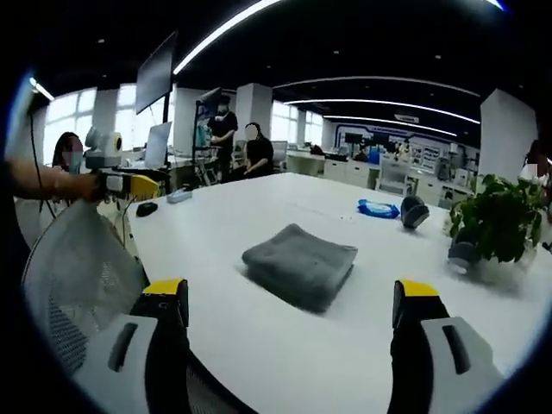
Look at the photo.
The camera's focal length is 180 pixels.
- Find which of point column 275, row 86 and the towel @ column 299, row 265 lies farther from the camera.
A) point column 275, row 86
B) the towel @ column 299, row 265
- A
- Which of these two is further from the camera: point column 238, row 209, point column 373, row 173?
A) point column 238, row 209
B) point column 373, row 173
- B
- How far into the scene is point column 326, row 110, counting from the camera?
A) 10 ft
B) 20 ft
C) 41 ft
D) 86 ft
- B
